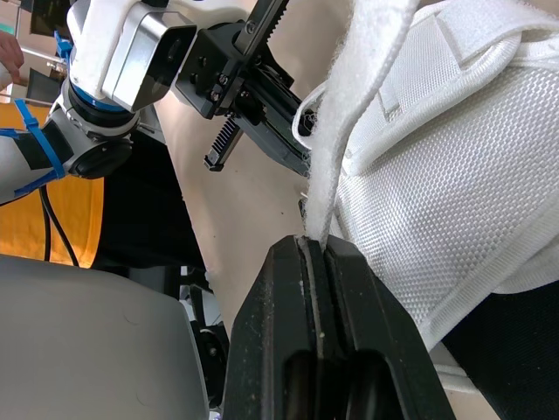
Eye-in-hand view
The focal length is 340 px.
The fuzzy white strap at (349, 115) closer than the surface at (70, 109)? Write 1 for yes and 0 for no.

1

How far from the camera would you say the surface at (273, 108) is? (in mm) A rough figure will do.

approx. 177 mm

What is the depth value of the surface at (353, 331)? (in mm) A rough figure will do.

approx. 58 mm

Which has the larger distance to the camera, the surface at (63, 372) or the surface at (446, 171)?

the surface at (63, 372)

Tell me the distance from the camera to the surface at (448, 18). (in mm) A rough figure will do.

approx. 115 mm

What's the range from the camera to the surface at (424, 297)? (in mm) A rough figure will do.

approx. 106 mm

